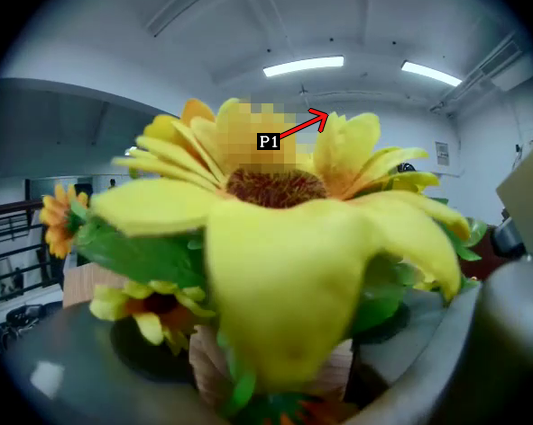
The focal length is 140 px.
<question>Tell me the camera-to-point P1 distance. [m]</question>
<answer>It's 2.49 metres away.</answer>
